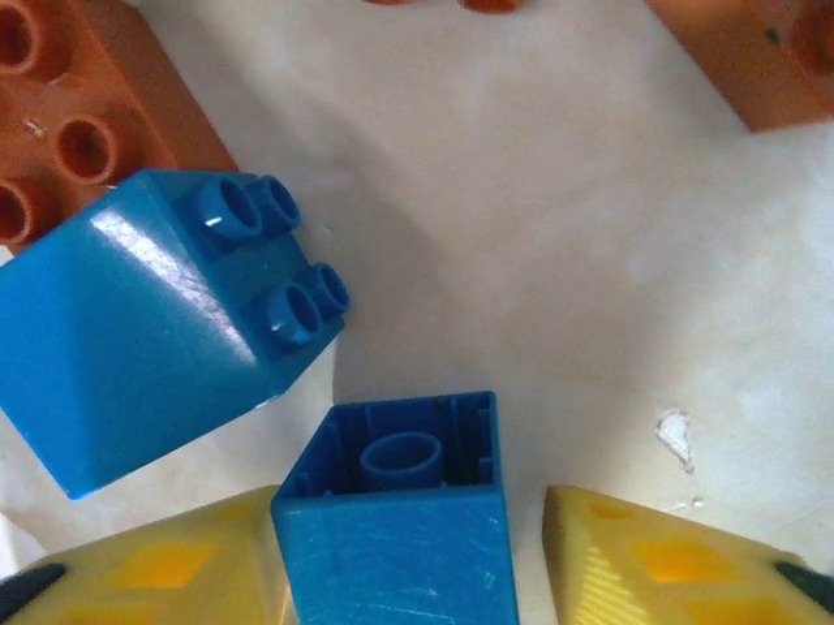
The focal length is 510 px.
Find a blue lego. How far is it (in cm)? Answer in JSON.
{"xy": [172, 309], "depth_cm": 6.2}
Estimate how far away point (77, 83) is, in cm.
6.9
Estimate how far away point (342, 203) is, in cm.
8.9
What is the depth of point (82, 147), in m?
0.07
